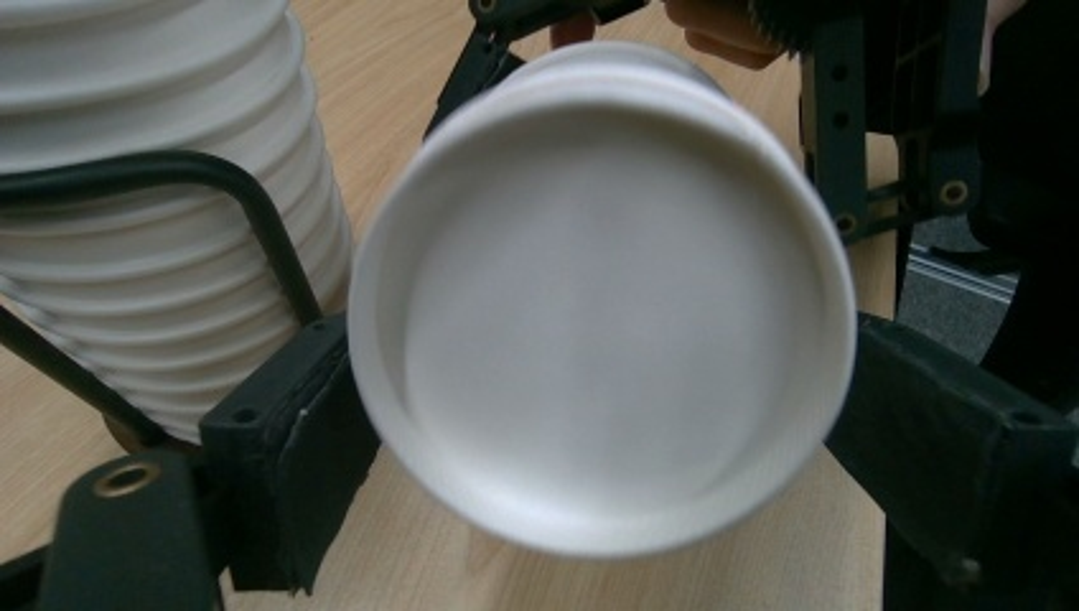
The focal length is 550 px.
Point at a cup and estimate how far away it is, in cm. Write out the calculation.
Location: (601, 296)
Endpoints: (427, 140), (778, 491)
Span in the image = sqrt((778 - 427)**2 + (491 - 140)**2) = 496 px
True span ~ 5.5 cm
Distance from the camera = focal length * true span / span in the image = 550 * 5.5 / 496 = 6.1 cm
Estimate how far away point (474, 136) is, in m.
0.061
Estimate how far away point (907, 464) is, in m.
0.072
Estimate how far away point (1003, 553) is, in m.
0.062
